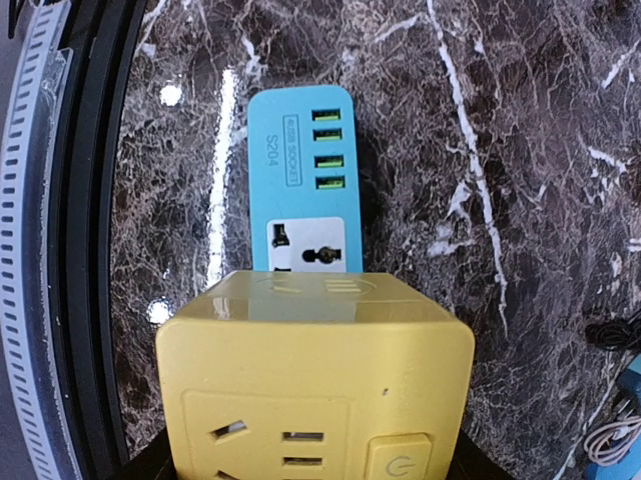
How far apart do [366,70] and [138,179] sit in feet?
0.479

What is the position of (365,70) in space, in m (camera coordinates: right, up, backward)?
(0.030, 0.095, -0.174)

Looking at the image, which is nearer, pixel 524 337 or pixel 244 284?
pixel 244 284

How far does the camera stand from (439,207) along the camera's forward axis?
175mm

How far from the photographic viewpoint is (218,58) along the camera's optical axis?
179mm

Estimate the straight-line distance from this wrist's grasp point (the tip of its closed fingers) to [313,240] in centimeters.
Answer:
7.6

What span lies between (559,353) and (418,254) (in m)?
0.121

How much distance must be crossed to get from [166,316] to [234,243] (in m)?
0.062

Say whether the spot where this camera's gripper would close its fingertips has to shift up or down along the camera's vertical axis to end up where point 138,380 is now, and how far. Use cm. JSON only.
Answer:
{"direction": "down", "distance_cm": 3.8}

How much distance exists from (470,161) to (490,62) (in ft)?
0.219

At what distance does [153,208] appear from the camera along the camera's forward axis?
18.5 cm

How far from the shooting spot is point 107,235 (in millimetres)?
188

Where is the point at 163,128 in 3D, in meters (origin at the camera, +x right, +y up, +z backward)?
(-0.087, 0.066, -0.183)

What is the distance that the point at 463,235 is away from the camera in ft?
0.572

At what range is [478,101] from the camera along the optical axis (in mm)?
170

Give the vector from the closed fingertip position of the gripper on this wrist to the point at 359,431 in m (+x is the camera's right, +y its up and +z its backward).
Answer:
(0.009, 0.017, 0.037)

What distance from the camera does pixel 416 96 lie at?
173 millimetres

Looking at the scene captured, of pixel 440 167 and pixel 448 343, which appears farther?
pixel 440 167

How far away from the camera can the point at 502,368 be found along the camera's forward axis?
0.576 ft

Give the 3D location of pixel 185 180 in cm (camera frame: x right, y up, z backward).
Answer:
(-7.0, 3.4, -18.3)

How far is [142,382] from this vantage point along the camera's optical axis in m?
0.191

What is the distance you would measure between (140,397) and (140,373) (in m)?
0.018

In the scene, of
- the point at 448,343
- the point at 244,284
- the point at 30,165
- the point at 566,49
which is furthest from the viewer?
the point at 30,165

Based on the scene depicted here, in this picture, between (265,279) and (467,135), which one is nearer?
(265,279)

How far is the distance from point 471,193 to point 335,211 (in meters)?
0.082

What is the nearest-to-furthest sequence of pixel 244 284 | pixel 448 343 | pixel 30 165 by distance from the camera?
pixel 448 343
pixel 244 284
pixel 30 165

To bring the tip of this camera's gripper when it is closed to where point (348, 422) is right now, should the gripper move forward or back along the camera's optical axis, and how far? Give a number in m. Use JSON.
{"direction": "back", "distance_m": 0.037}
